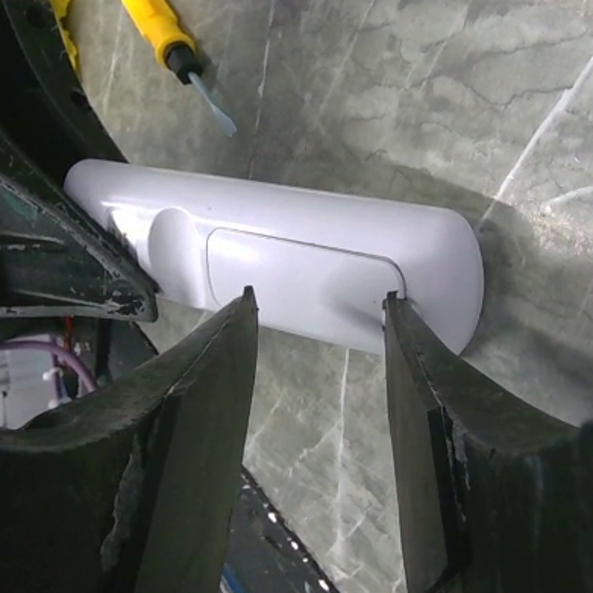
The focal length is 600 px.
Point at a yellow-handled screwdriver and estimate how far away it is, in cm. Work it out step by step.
Pixel: (156, 23)
Edges: (160, 63), (194, 41)
Apparent size = sqrt((194 - 160)^2 + (63 - 41)^2) = 40 px
Physical size ≈ 1.9 cm
Depth = focal length * physical size / apparent size = 600 * 1.9 / 40 = 28.5 cm
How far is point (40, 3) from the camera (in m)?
0.218
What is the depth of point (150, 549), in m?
0.067
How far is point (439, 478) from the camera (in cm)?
6.4
